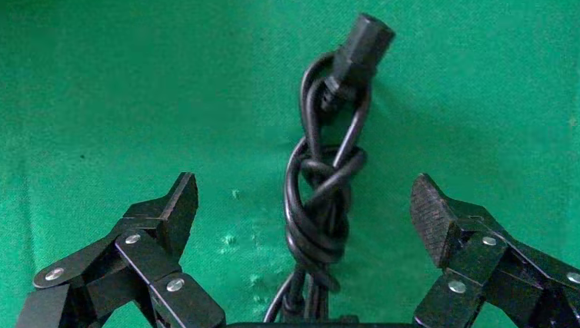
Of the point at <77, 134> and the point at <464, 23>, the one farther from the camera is the point at <77, 134>.
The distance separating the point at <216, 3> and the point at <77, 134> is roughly 127 mm.
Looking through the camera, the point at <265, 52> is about 202 mm away.
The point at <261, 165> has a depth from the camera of 211 mm.
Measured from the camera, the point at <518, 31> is 189 mm away.
